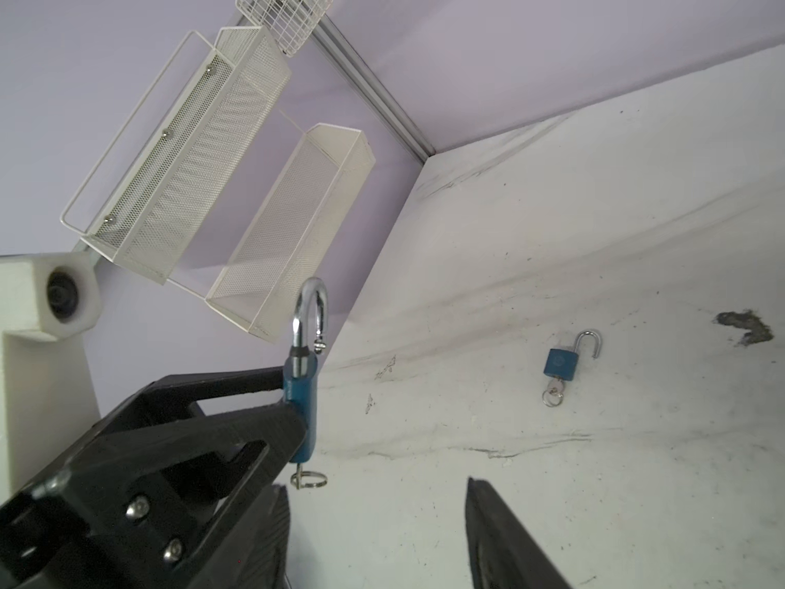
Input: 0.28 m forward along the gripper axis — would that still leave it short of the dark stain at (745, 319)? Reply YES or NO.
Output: NO
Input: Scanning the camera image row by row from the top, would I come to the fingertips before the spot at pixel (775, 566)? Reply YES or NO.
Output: YES
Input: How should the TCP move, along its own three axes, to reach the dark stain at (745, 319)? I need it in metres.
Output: Right by 0.274 m; down by 0.038 m; forward by 0.155 m
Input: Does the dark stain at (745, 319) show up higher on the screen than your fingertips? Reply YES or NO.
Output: YES
